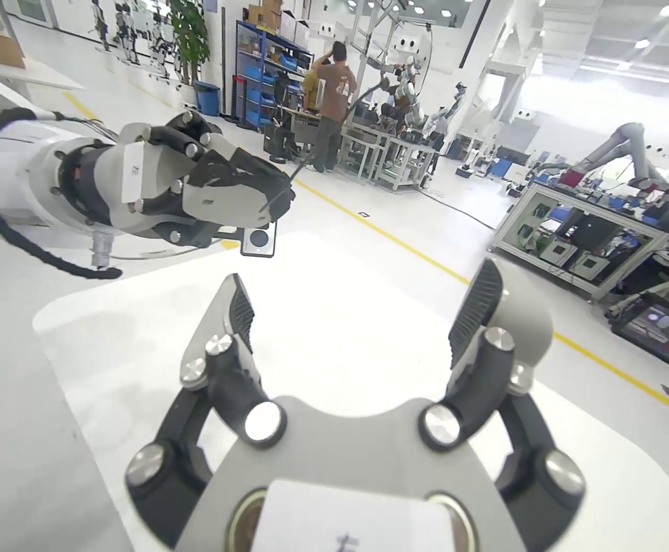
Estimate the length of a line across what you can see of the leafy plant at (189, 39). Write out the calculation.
True size: about 53.4 cm
Endpoints: (176, 42), (207, 36)
Apparent size = sqrt((207 - 176)^2 + (42 - 36)^2) = 32 px
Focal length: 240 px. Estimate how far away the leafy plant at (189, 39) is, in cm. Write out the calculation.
Distance = focal length * true size / apparent size = 240 * 53.4 / 32 = 400.5 cm
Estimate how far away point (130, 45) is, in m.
4.48
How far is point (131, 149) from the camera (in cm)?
14.9
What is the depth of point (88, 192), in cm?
16.0
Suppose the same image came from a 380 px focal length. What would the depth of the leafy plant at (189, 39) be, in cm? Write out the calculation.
Distance = focal length * true size / apparent size = 380 * 53.4 / 32 = 634.1 cm
